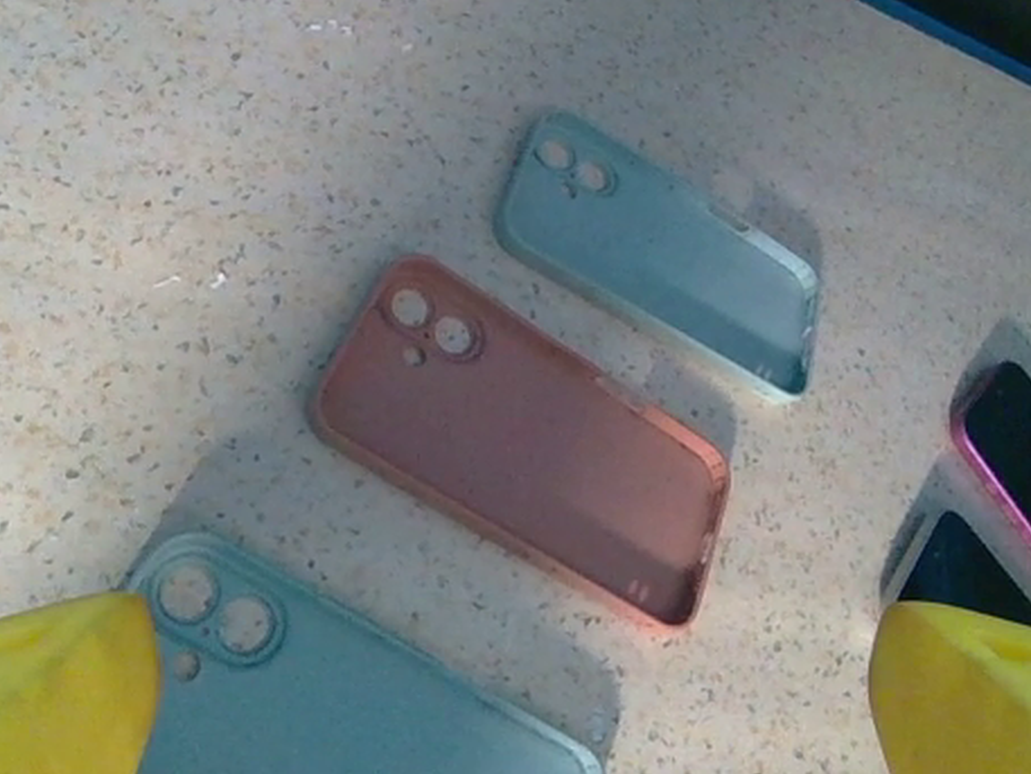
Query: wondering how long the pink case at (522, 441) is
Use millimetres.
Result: 151mm
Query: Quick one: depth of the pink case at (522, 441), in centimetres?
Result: 30.3cm
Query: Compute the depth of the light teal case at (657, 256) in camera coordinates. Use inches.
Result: 14.4in
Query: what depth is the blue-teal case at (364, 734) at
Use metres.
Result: 0.240m
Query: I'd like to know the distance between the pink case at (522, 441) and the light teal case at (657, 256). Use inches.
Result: 4.3in
